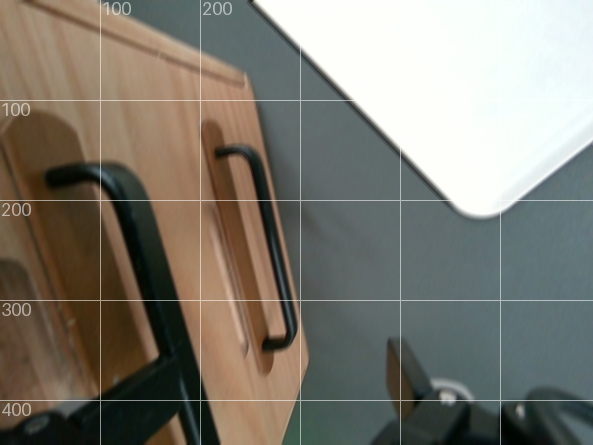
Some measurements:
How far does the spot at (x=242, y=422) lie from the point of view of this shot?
0.245 m.
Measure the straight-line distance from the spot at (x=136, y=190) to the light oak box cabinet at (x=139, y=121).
0.076 m.
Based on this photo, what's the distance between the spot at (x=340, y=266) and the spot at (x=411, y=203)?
0.105 m.
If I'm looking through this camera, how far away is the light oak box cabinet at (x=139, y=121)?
0.189 m.
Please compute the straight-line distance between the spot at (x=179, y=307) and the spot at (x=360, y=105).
0.279 m.
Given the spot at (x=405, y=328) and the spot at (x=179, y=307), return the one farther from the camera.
The spot at (x=405, y=328).
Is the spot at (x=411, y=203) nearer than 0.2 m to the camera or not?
No.
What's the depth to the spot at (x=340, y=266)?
0.402 m.
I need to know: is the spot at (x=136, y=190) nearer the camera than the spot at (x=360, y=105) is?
Yes.
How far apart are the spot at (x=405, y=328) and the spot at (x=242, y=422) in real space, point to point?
0.223 m.
